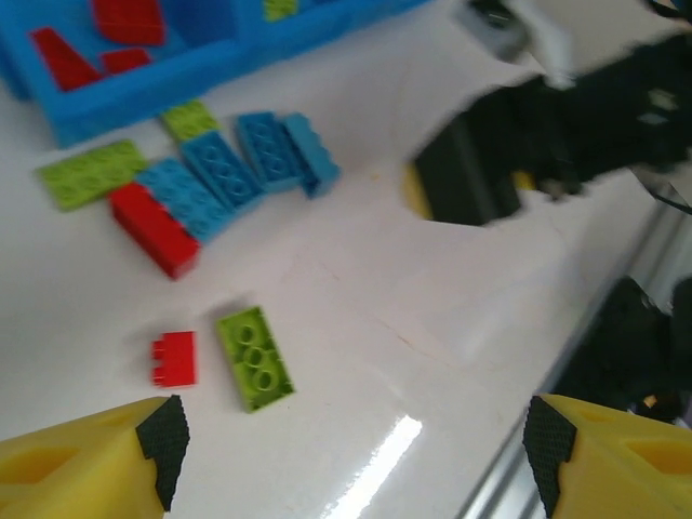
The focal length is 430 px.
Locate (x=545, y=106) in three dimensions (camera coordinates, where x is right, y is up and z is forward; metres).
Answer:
(0.094, 0.072, 0.199)

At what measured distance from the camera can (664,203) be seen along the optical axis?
568mm

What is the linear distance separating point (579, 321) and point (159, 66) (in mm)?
437

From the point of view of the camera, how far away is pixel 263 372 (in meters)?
0.275

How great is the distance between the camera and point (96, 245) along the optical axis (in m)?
0.281

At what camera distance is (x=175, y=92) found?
30.5 centimetres

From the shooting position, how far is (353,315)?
0.337 m

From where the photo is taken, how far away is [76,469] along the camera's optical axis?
2.44 inches

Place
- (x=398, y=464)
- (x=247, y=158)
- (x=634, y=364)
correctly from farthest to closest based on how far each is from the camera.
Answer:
1. (x=634, y=364)
2. (x=247, y=158)
3. (x=398, y=464)

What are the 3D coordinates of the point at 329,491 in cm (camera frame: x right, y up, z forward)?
(-1.2, -15.7, 28.5)

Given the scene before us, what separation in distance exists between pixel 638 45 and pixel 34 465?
10.42 inches

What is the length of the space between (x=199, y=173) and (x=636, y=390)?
427mm

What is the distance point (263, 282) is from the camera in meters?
0.317

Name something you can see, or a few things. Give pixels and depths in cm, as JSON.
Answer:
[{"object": "long red brick", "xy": [152, 229], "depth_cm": 26.9}, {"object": "long green brick", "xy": [92, 174], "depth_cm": 28.7}, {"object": "small red brick", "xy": [174, 360], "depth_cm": 24.8}]

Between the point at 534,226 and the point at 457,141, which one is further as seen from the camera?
the point at 534,226

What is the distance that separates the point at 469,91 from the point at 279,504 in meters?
0.453

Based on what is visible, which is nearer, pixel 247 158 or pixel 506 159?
pixel 506 159

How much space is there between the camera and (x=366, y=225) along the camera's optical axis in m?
0.370
